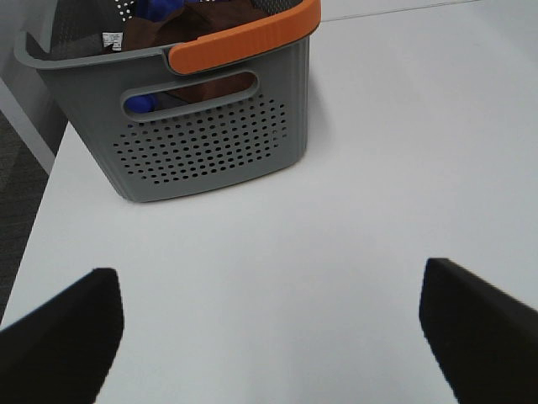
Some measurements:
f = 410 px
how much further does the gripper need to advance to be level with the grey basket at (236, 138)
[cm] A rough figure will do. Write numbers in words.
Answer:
Thirty-one centimetres.
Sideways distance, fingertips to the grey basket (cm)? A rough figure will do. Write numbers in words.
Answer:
Three centimetres to the left.
